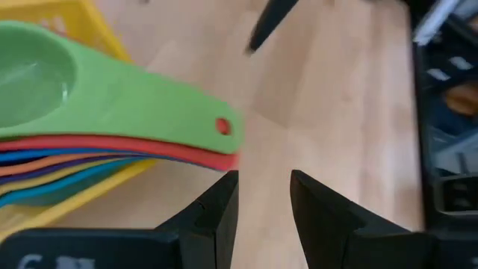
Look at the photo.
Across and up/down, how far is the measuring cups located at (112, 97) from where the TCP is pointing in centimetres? 6.2 cm left and 3.7 cm up, then it's aligned.
